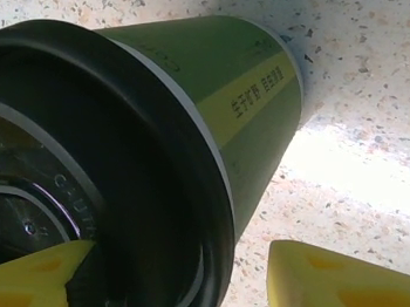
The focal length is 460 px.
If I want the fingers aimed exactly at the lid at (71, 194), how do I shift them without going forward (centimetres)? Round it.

left 2 centimetres, up 1 centimetre

